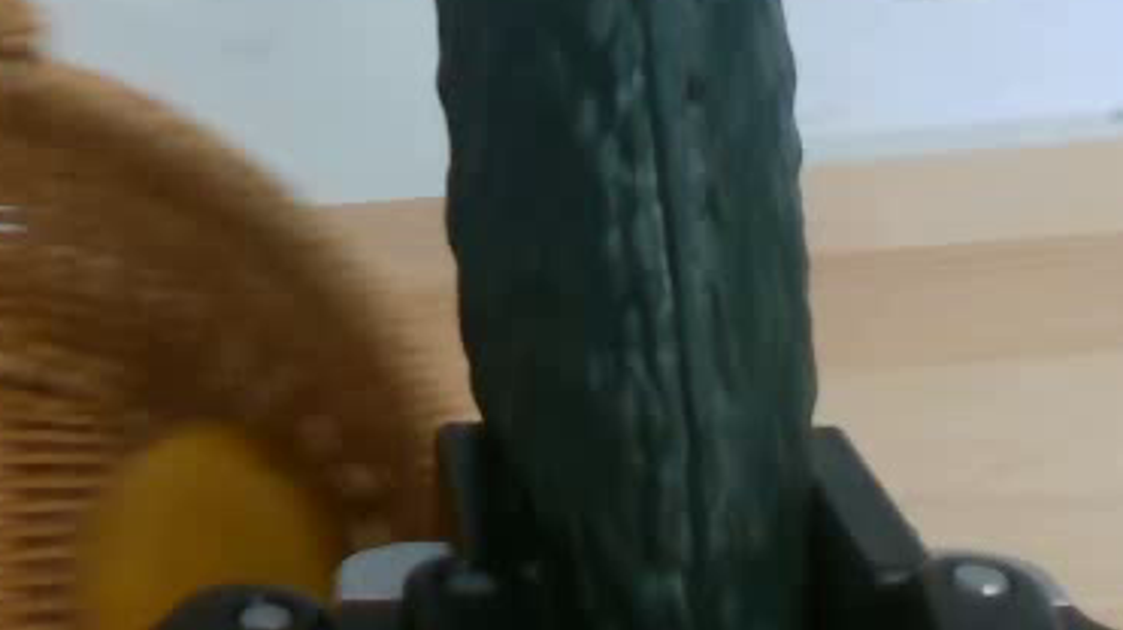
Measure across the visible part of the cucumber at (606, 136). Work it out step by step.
Actual size ≈ 2.8 cm
Edges: (453, 153), (790, 117)
Size in the image = √((790 − 453)² + (153 − 117)²) = 339 px
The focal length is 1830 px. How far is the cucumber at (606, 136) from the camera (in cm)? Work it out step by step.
Depth = focal length × actual size ÷ size in the image = 1830 × 2.8 ÷ 339 = 15.1 cm
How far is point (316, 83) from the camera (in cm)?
40.4
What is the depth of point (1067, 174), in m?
0.36
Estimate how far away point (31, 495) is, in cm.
36.5
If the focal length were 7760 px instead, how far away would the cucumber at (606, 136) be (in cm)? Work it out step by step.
Depth = focal length × actual size ÷ size in the image = 7760 × 2.8 ÷ 339 = 64.1 cm
